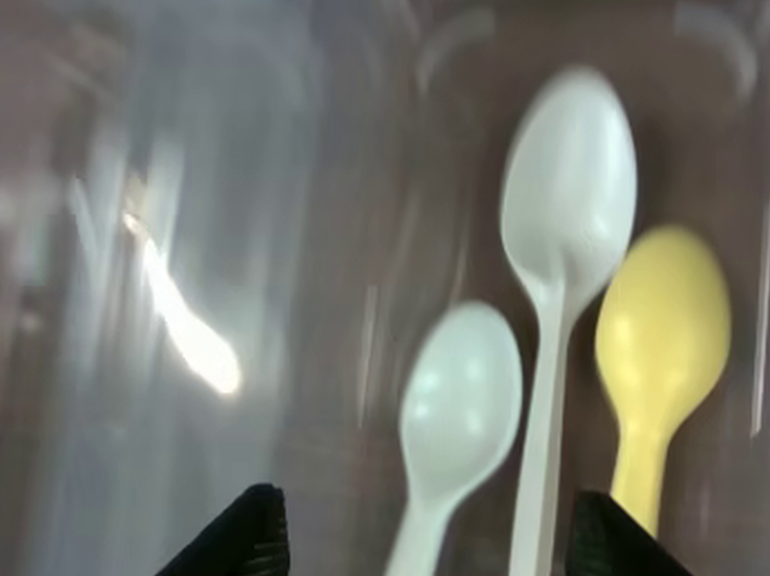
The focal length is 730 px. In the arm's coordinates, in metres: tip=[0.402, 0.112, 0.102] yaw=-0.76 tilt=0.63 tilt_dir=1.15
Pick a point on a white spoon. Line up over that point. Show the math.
White spoon: at (465, 382)
Where the gripper would land: (523, 443)
Offset right in the image: about -0.015 m
Offset up in the image: about 0.017 m
Image right, in the arm's axes = (cos(yaw), sin(yaw)) = (cos(-0.76), sin(-0.76)) = (0.725, -0.689)
Image up, in the arm's axes = (-sin(yaw), cos(yaw)) = (0.689, 0.725)
Move = offset right * image right + offset up * image up = -0.015 * (0.725, -0.689) + 0.017 * (0.689, 0.725) = (0.001, 0.023) m
Goal = tip + move = (0.402, 0.112) + (0.001, 0.023) = (0.403, 0.135) m
Length of the move = sqrt(0.001^2 + 0.023^2) = 0.023 m
Lined up to begin with (within 0.02 m)? 0.023 >= 0.02, so no
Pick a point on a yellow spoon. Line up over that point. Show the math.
Yellow spoon: at (663, 327)
Where the gripper would land: (523, 443)
Offset right in the image: about 0.038 m
Offset up in the image: about 0.032 m
Image right, in the arm's axes = (cos(yaw), sin(yaw)) = (cos(-0.76), sin(-0.76)) = (0.725, -0.689)
Image up, in the arm's axes = (-sin(yaw), cos(yaw)) = (0.689, 0.725)
Move = offset right * image right + offset up * image up = 0.038 * (0.725, -0.689) + 0.032 * (0.689, 0.725) = (0.050, -0.003) m
Goal = tip + move = (0.402, 0.112) + (0.050, -0.003) = (0.452, 0.109) m
Length of the move = sqrt(0.050^2 + (-0.003)^2) = 0.050 m
Lined up to begin with (within 0.02 m)? 0.050 >= 0.02, so no
